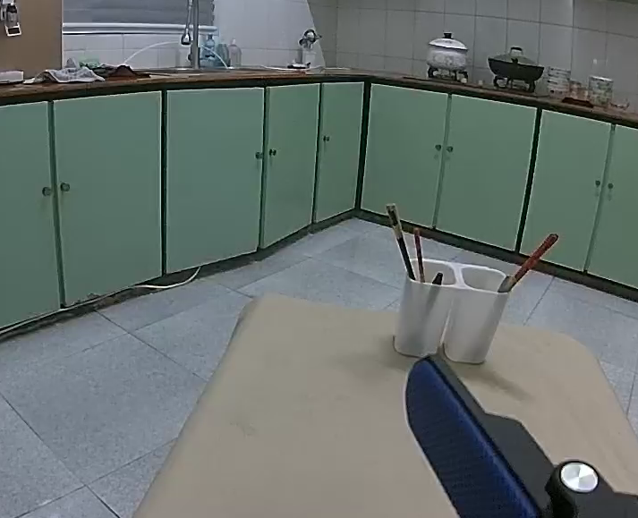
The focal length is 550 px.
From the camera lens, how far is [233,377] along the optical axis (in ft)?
2.321

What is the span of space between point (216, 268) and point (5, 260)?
0.962 m

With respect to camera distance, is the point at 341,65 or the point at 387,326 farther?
the point at 341,65

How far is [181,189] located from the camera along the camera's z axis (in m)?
1.961

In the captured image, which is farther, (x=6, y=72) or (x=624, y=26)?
(x=624, y=26)

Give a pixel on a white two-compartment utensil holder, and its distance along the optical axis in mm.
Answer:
(449, 314), 769 mm

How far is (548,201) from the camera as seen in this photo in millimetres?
2475

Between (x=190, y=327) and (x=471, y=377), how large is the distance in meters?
1.250

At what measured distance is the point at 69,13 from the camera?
1.912m

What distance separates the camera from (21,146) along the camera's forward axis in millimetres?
1393

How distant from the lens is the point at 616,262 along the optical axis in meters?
2.346

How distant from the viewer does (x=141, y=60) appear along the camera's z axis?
2261mm

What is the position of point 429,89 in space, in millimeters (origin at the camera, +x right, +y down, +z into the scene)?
(585, -830, 2671)

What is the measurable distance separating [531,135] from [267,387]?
218.2 cm

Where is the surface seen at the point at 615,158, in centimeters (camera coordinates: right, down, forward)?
(138.2, -40.7, 222.8)

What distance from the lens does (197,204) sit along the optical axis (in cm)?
204.7

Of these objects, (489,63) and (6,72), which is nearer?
(6,72)

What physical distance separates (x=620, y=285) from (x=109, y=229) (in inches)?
89.17
